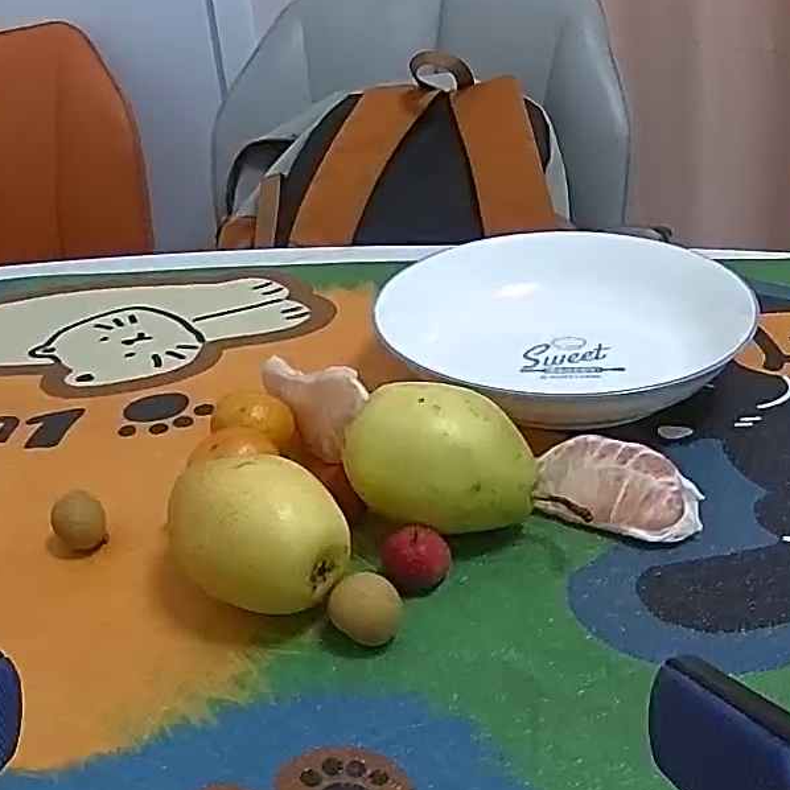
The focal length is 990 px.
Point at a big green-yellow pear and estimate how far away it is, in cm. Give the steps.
Position in the image: (444, 460)
Edges: (345, 434), (535, 480)
Size in pixels = √((535 - 345)² + (480 - 434)²) = 195 px
True size ≈ 8.0 cm
Depth = focal length · true size / size in pixels = 990 · 8.0 / 195 = 40.6 cm
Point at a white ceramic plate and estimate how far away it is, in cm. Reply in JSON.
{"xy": [576, 329], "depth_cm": 55.6}
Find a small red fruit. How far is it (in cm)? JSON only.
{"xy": [415, 555], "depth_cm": 38.4}
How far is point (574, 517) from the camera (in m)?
0.412
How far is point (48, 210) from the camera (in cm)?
128.0
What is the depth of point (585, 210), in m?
0.931
